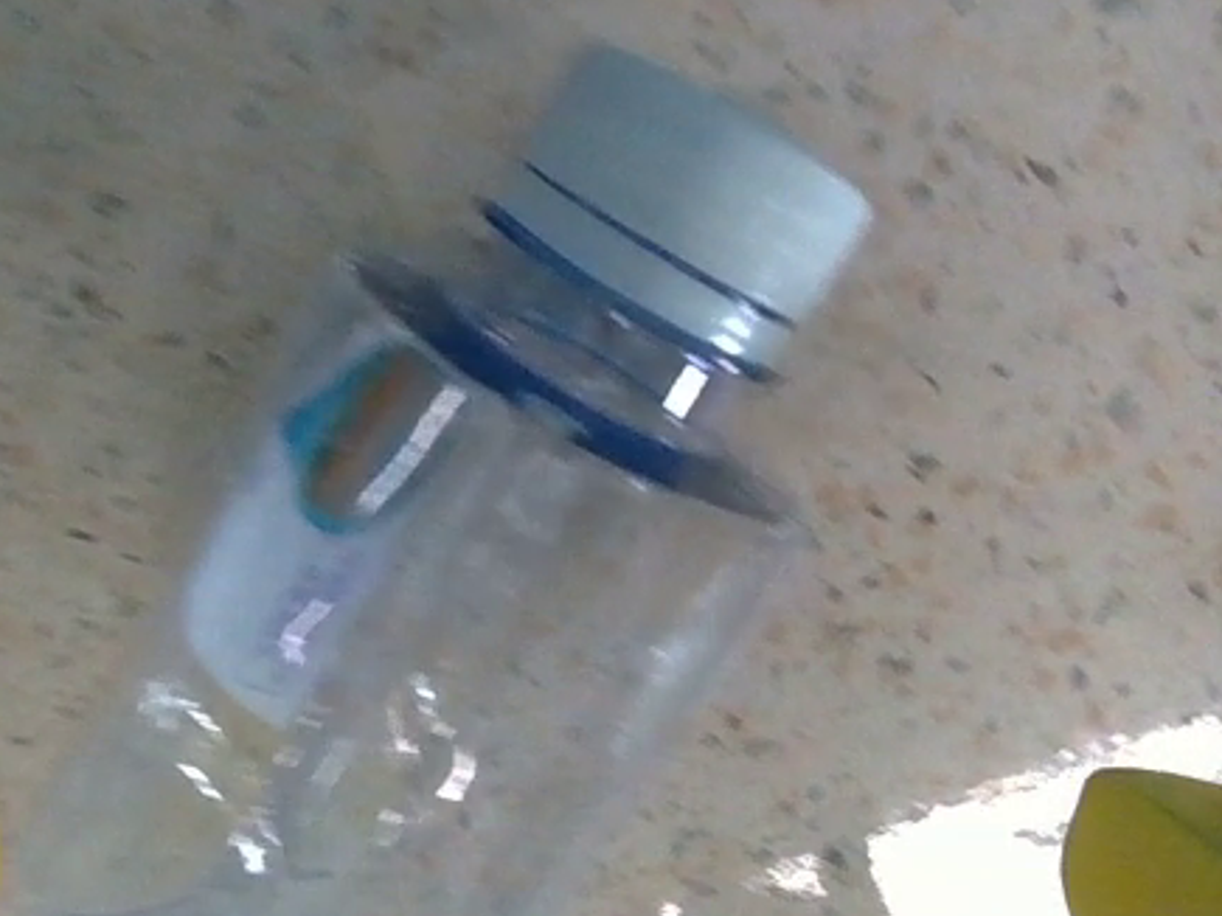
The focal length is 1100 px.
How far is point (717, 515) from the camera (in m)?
0.139
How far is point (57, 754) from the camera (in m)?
0.159
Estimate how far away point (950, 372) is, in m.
0.131
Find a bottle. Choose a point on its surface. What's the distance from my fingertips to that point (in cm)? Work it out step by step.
Where the fingertips would meet: pixel (523, 818), depth: about 9.3 cm
Bottle: pixel (493, 546), depth: about 14.3 cm
Forward = object depth - fingertip depth = 14.3 - 9.3 = 5.0 cm
Right of the fingertips: about -0.3 cm
Down from the fingertips: about -1.7 cm
Total distance = sqrt(forward^2 + right^2 + down^2) = sqrt(5.0^2 + (-0.3)^2 + (-1.7)^2) = 5.3 cm
